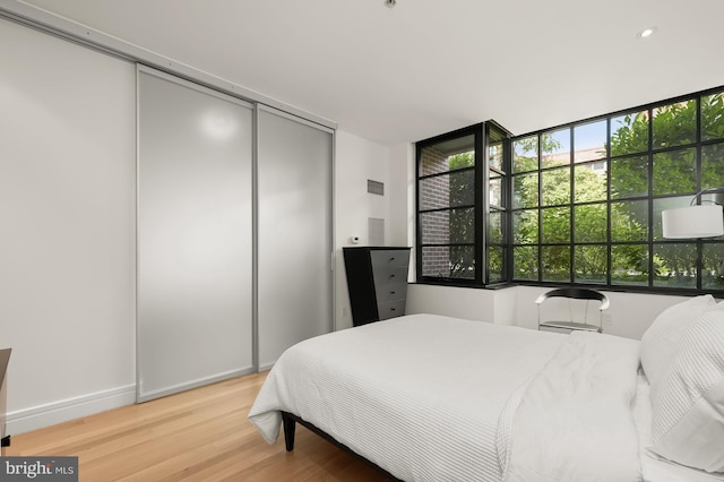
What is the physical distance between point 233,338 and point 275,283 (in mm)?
683

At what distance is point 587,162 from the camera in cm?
405

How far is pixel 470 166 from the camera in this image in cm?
438

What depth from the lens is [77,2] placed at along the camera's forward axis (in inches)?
87.0

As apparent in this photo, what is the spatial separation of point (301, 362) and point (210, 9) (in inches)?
92.7

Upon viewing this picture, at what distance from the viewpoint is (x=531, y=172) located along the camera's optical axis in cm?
450

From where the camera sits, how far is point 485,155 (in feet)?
13.8

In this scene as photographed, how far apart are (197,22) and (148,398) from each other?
9.55 ft

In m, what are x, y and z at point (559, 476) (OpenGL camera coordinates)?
(0.58, -0.69, -0.99)

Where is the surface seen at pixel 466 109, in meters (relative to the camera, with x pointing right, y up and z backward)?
(1.18, 1.49, -3.80)

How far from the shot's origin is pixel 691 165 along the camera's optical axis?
3.42 m

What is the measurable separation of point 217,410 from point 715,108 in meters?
5.33

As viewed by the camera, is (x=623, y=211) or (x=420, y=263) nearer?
(x=623, y=211)

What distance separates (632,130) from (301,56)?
3.67 meters

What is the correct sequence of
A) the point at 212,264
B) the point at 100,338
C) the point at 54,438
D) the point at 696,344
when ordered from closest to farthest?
the point at 696,344, the point at 54,438, the point at 100,338, the point at 212,264

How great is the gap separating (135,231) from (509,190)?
4417 mm

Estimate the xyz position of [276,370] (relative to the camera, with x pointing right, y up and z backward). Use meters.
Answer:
(-0.51, -0.78, -2.03)

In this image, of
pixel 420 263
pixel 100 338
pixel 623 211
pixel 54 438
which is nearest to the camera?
pixel 54 438

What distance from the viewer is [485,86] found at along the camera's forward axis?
3.29 meters

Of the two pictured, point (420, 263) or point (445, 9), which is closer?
point (445, 9)

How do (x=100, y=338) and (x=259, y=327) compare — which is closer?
(x=100, y=338)

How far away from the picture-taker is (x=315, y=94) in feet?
11.4

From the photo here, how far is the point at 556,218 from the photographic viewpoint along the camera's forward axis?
429 cm
